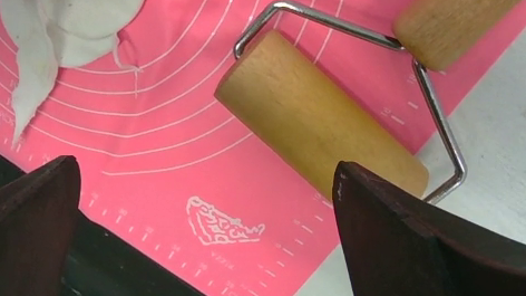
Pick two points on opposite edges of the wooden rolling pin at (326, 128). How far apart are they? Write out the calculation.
Physical size: about 3.9 cm
Edge pixels: (292, 167), (353, 100)
Size in the image = sqrt((353 - 292)^2 + (167 - 100)^2) = 91 px
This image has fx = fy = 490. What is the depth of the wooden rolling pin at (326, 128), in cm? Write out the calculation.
Distance from the camera = focal length * physical size / size in the image = 490 * 3.9 / 91 = 21.0 cm
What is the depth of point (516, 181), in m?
0.220
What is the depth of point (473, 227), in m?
0.092
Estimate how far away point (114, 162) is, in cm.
28.3
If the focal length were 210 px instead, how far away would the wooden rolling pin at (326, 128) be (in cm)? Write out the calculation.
Distance from the camera = focal length * physical size / size in the image = 210 * 3.9 / 91 = 9.0 cm
